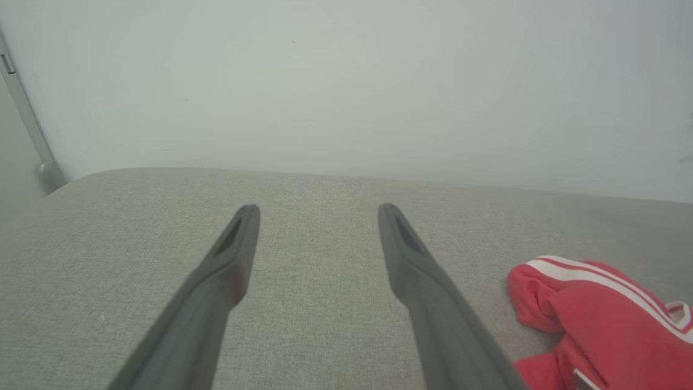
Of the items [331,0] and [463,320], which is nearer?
[463,320]

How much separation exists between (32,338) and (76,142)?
23.30 inches

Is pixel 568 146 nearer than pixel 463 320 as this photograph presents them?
No

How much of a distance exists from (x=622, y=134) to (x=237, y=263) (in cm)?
80.7

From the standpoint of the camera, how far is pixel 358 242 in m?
0.310

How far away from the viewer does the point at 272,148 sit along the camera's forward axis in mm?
618

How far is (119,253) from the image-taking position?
0.877 ft

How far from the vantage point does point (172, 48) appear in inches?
20.14

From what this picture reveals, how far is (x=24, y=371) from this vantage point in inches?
6.84

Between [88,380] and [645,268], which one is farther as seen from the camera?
[645,268]

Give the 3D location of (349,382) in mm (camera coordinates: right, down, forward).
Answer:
(2, 123, 195)

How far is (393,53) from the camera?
1.724 ft

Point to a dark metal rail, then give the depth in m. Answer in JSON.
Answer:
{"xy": [13, 85], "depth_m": 0.512}

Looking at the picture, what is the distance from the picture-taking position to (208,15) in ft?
1.592

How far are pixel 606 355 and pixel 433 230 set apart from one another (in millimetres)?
182

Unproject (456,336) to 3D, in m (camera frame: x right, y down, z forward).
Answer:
(0.023, 0.029, 0.063)

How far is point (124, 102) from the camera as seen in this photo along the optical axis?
0.560m

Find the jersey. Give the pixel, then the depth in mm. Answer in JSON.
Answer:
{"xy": [607, 325], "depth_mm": 190}

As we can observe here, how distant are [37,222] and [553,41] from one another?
79.5cm
